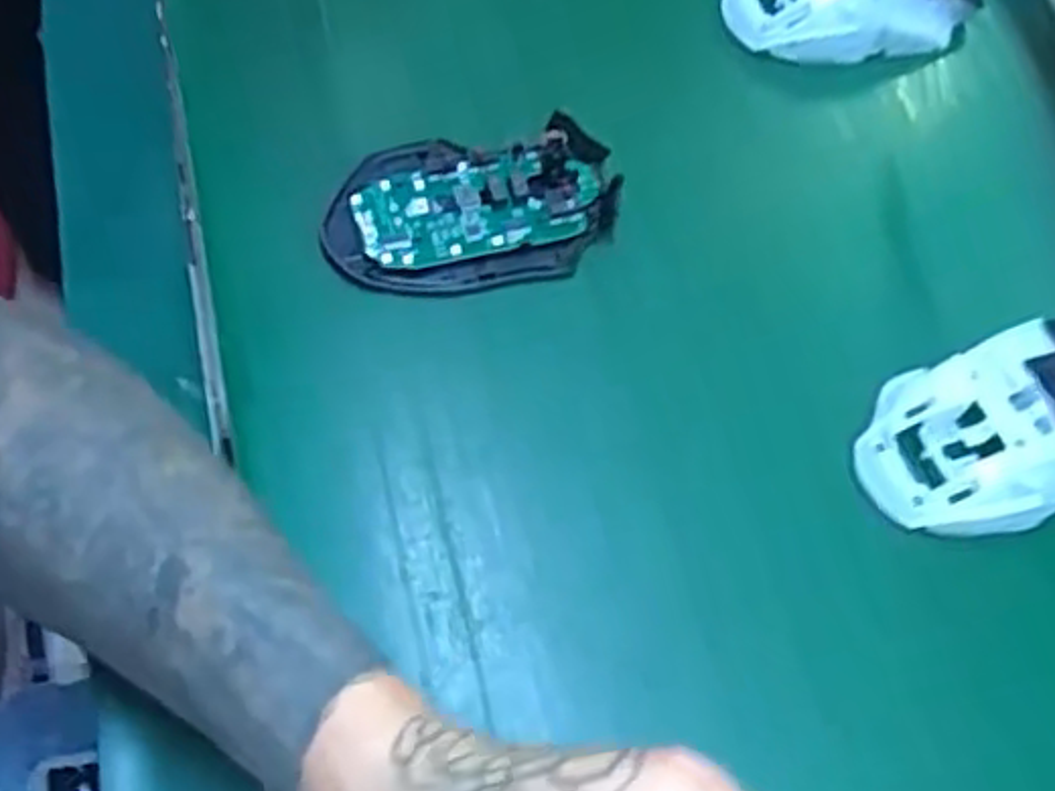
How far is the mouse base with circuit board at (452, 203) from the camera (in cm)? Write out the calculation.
Opposite edges: (320, 247), (623, 180)
Real size ≈ 12.5 cm
Apparent size = √((623 − 320)² + (247 − 180)²) = 310 px
Focal length ≈ 1140 px
Depth = focal length × real size ÷ apparent size = 1140 × 12.5 ÷ 310 = 46.0 cm
